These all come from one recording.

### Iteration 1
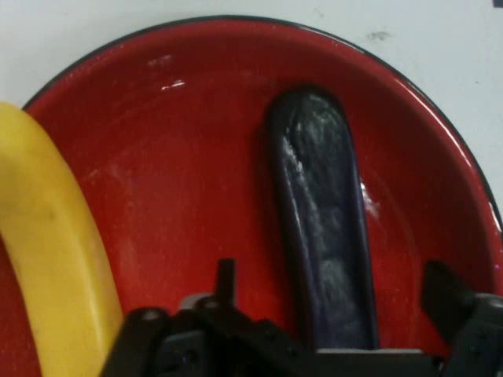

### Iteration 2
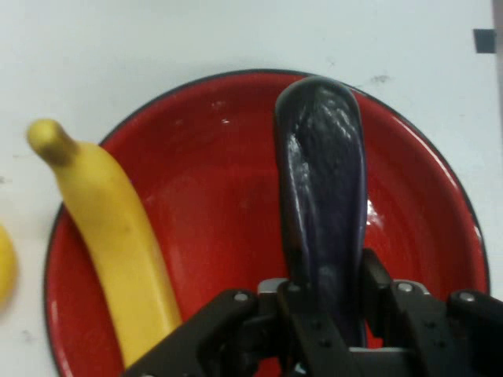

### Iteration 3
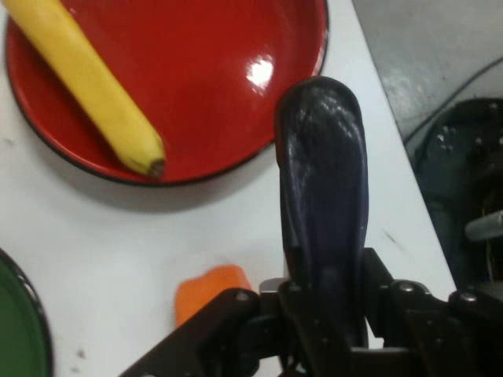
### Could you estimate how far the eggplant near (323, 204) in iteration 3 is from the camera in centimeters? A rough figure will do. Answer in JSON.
{"answer_cm": 17}

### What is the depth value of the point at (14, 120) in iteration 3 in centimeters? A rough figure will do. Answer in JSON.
{"answer_cm": 38}

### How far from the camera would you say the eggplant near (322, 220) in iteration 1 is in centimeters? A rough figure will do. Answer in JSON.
{"answer_cm": 21}

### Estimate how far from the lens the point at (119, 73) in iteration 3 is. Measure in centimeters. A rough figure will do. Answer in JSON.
{"answer_cm": 38}

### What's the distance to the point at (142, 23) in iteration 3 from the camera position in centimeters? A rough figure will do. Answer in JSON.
{"answer_cm": 39}

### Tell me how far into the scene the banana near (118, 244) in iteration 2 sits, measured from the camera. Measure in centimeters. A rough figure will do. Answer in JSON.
{"answer_cm": 25}

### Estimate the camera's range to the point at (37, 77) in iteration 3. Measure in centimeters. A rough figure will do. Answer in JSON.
{"answer_cm": 36}

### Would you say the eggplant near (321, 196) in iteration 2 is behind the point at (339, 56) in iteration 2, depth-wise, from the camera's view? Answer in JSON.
{"answer": false}

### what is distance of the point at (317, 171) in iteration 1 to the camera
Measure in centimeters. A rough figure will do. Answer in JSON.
{"answer_cm": 22}

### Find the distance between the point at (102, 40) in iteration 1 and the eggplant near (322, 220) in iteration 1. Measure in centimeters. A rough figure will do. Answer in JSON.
{"answer_cm": 16}

